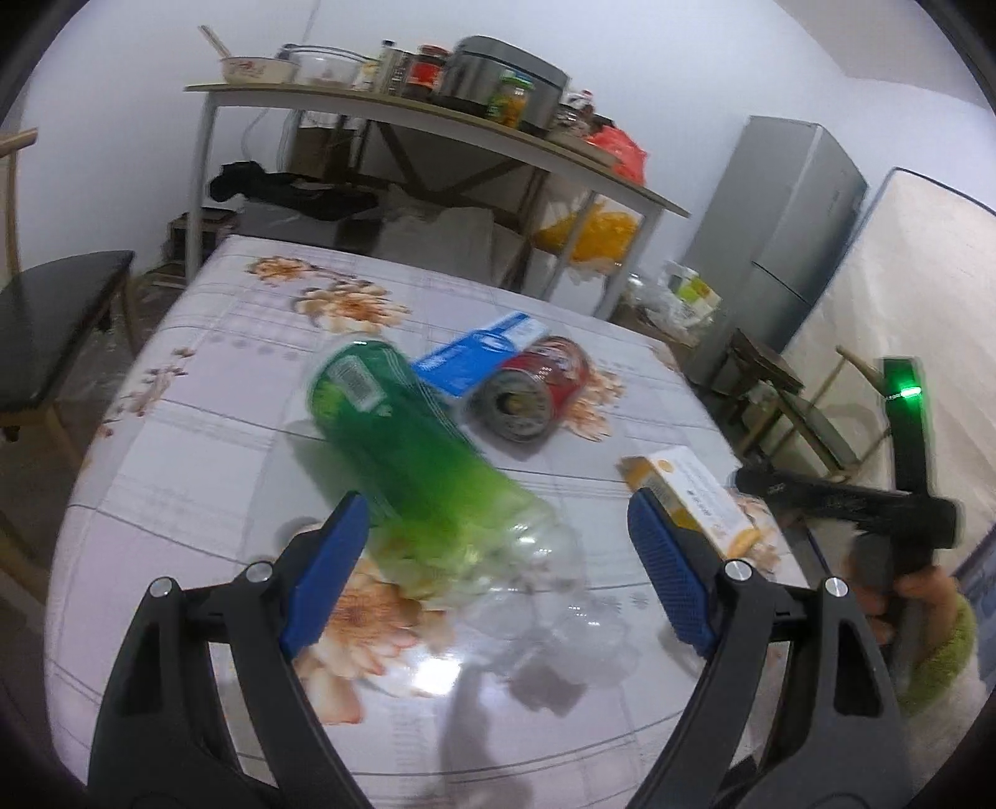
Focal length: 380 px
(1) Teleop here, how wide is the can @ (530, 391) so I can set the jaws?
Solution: 5.8 centimeters.
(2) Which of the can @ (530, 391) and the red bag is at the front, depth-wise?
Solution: The can.
